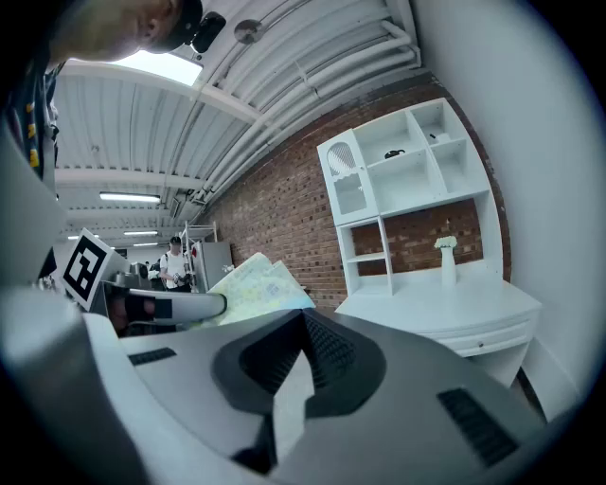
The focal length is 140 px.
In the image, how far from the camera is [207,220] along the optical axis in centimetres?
318.4

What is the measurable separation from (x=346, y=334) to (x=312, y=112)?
181.8 centimetres

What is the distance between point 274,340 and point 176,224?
5.24 meters

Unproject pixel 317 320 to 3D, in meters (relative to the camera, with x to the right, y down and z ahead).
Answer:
(0.009, 0.056, 0.090)

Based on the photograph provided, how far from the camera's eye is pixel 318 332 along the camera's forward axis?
0.09m

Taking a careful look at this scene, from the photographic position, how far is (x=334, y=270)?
1.33 m

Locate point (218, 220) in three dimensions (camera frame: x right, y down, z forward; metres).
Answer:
(-1.851, -0.405, 2.784)

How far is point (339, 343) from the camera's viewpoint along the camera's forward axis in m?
0.07

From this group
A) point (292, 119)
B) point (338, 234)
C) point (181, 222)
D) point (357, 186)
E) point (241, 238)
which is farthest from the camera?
point (181, 222)

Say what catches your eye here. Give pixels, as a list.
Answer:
- bystander (174,265)

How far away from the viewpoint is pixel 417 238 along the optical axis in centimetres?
91.8

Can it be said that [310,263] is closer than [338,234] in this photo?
No

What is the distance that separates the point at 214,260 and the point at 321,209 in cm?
188.7

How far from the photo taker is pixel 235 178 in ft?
7.52

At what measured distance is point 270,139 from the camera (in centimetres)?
156.1

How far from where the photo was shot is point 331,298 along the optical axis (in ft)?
4.45

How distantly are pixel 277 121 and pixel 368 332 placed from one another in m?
1.82

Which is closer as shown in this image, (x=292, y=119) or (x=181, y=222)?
(x=292, y=119)
